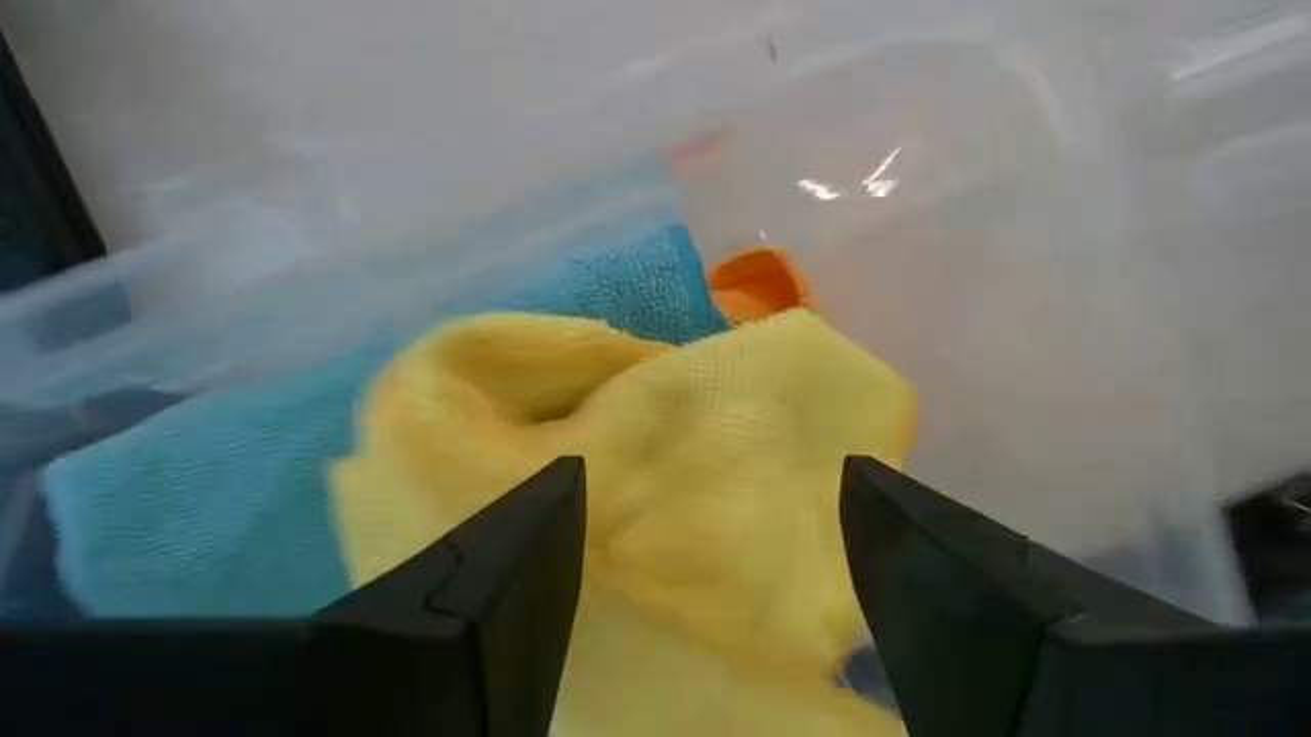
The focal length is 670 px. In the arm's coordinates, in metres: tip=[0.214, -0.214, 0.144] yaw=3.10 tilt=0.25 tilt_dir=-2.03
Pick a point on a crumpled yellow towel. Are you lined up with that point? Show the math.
Crumpled yellow towel: at (679, 510)
Where the gripper would land: (693, 446)
Offset right in the picture: about -0.003 m
Offset up in the picture: about -0.013 m
Picture right, in the arm's axes = (cos(yaw), sin(yaw)) = (cos(3.10), sin(3.10)) = (-0.999, 0.042)
Picture up, in the arm's axes = (-sin(yaw), cos(yaw)) = (-0.042, -0.999)
Move = offset right * picture right + offset up * picture up = -0.003 * (-0.999, 0.042) + (-0.013) * (-0.042, -0.999) = (0.004, 0.013) m
Target = tip + move = (0.214, -0.214) + (0.004, 0.013) = (0.218, -0.201) m
Distance to move = sqrt(0.004^2 + 0.013^2) = 0.014 m
Lined up (within 0.02 m)? 0.014 < 0.02, so yes
